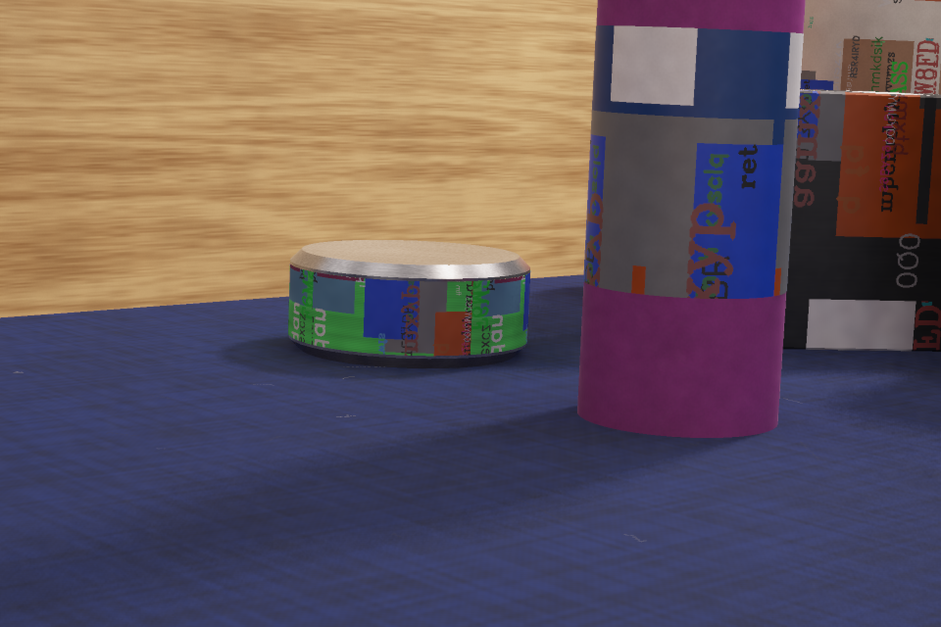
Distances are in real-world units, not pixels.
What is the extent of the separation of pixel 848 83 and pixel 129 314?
0.327m

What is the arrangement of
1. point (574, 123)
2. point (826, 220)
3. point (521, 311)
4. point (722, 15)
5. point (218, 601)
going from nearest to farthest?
point (218, 601), point (722, 15), point (521, 311), point (826, 220), point (574, 123)

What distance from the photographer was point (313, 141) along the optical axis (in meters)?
1.185

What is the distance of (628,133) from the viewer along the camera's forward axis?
519 millimetres

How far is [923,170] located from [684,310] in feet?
0.684

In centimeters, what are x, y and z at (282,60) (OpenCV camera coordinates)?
(-11.8, -16.0, 116.0)

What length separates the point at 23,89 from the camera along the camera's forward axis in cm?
104.3

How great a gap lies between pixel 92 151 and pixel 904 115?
550 mm

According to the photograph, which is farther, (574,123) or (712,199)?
(574,123)

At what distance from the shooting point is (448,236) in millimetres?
1274

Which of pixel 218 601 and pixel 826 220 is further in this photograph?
pixel 826 220

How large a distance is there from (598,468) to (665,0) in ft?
0.433

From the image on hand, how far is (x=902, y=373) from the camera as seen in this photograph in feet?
2.120

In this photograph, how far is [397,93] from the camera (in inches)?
48.28

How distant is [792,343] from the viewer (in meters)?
0.690

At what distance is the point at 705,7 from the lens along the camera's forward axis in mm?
506

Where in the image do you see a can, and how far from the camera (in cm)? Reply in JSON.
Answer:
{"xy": [409, 303], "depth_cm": 61.0}

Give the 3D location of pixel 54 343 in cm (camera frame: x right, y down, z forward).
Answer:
(-14.4, 1.0, 63.8)
